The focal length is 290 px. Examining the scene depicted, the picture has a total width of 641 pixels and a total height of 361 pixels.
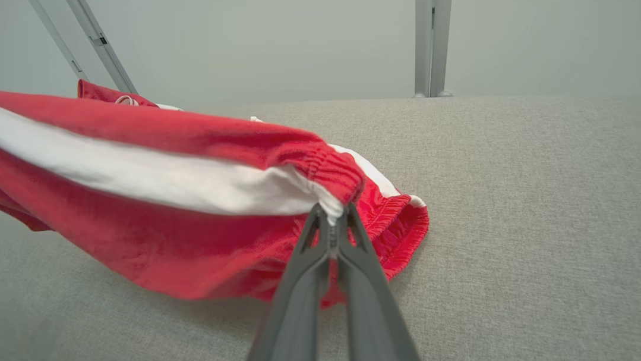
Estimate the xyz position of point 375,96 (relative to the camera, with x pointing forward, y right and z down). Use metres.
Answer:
(0.759, 0.143, -0.217)

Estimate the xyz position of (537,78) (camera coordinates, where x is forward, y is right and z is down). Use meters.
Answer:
(0.624, 0.472, -0.222)

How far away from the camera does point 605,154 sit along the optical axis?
10.48 inches

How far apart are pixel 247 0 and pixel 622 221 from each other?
78.7cm

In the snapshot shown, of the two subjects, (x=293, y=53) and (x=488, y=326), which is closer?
(x=488, y=326)

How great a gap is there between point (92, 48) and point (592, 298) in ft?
3.976

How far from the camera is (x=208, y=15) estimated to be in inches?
29.72

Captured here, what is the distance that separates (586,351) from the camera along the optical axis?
15.7 cm

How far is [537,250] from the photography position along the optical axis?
20.6cm

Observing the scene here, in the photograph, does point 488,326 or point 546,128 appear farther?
point 546,128

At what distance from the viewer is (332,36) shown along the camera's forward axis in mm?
700

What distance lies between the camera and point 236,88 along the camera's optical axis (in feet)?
2.852

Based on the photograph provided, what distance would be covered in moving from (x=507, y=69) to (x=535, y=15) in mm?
110

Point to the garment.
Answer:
(139, 176)

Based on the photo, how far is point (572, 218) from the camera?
219 millimetres

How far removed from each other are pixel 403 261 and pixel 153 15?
3.081 ft

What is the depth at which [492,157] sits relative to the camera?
28.8 centimetres

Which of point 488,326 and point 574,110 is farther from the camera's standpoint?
point 574,110
